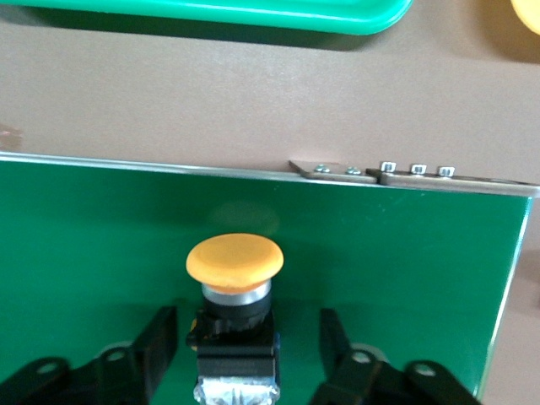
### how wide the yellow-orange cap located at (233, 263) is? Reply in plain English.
The true width of the yellow-orange cap located at (233, 263) is 0.038 m.

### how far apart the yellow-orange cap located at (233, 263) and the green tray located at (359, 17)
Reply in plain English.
The distance of the yellow-orange cap located at (233, 263) from the green tray located at (359, 17) is about 0.145 m.

